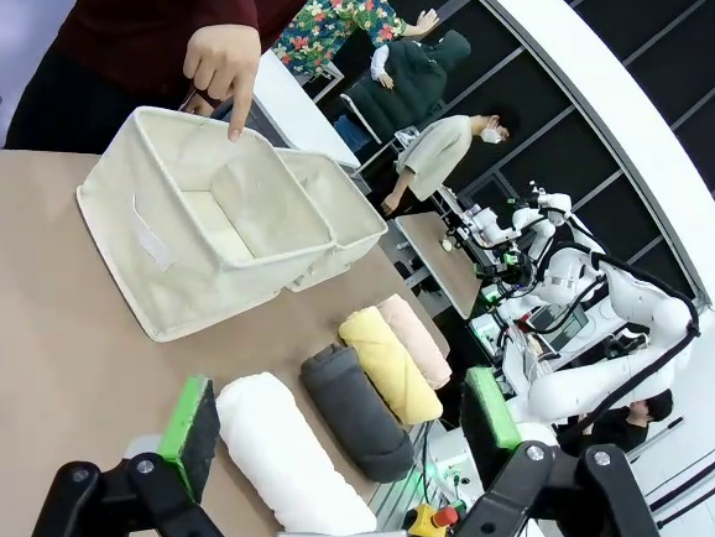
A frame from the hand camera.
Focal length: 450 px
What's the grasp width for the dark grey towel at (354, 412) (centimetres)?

8.0

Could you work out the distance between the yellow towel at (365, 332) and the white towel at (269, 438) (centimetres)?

35.3

